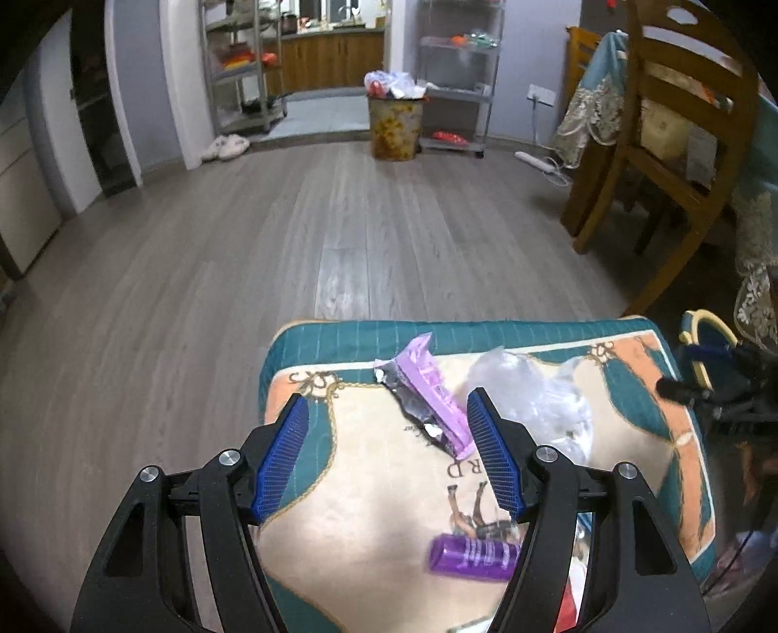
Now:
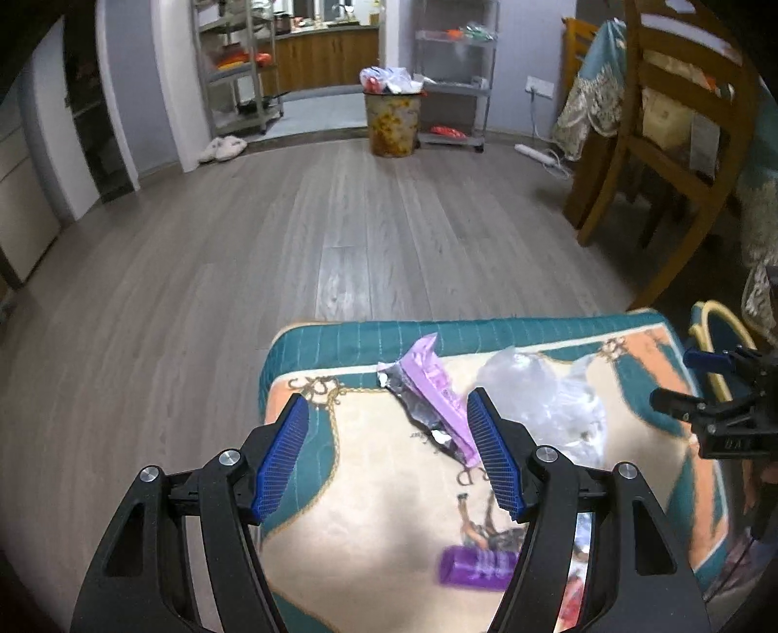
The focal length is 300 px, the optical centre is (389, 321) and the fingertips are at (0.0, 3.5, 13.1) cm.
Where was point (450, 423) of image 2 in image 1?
[442, 418]
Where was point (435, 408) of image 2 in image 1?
[428, 403]
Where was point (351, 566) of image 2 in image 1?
[345, 552]
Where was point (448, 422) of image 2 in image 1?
[440, 416]
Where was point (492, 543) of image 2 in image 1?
[480, 533]
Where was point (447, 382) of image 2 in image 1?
[440, 379]
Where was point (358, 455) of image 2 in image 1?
[355, 446]
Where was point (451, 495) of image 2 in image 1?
[442, 486]
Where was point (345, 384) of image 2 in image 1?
[343, 379]
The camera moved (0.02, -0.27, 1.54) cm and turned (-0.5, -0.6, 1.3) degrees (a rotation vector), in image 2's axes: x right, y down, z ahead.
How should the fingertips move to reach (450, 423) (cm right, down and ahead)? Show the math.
In image 1: (442, 418)
Lens distortion: small
Without the rotation = (442, 418) rotated by (0.5, 0.6, -1.3) degrees = (447, 414)
Disparity in y = 414 − 423 = -9 px, too small to triangulate
Depth ≈ 21.3 cm
Right of the camera ≈ 4.6 cm
Down from the camera ≈ 7.7 cm
Offset = (right, down, depth) − fingertips = (4.6, 7.7, 21.3) − (0.0, 3.5, 13.1) = (4.6, 4.2, 8.2) cm
Would the fingertips close on that exact spot? no
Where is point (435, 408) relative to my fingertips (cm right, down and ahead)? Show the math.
In image 1: (428, 403)
Lens distortion: small
Without the rotation = (428, 403) rotated by (0.5, 0.6, -1.3) degrees = (433, 399)
Disparity in y = 399 − 408 = -9 px, too small to triangulate
Depth ≈ 21.8 cm
Right of the camera ≈ 3.5 cm
Down from the camera ≈ 6.5 cm
Offset = (right, down, depth) − fingertips = (3.5, 6.5, 21.8) − (0.0, 3.5, 13.1) = (3.5, 3.0, 8.7) cm
Would the fingertips close on that exact spot? no
